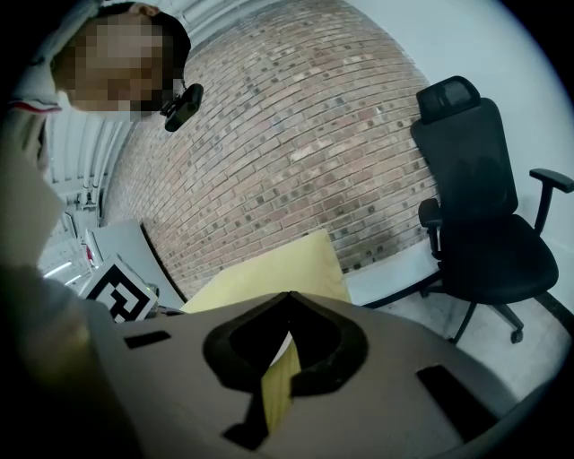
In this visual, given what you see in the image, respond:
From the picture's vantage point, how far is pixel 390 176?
23.03 inches

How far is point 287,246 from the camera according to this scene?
0.56 meters

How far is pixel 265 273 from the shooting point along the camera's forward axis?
0.40 meters

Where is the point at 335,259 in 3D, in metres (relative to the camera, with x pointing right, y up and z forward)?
(0.106, -0.074, 0.290)

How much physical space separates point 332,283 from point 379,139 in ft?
2.44

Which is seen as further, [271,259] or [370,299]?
[370,299]

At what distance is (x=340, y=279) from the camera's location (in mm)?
224

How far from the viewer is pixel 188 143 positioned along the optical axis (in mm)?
714

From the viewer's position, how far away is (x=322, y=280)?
0.25 m

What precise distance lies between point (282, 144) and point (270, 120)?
0.16 meters

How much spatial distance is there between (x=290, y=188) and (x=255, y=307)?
67.1 cm

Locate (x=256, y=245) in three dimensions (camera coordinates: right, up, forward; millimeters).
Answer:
(-200, -117, 831)

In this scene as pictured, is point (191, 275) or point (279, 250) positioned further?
point (191, 275)

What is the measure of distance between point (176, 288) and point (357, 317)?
1.84 metres

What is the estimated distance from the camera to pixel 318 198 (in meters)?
0.69

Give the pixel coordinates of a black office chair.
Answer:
[489, 215]

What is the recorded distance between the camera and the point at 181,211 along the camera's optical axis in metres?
0.87

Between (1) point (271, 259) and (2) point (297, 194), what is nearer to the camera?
(1) point (271, 259)
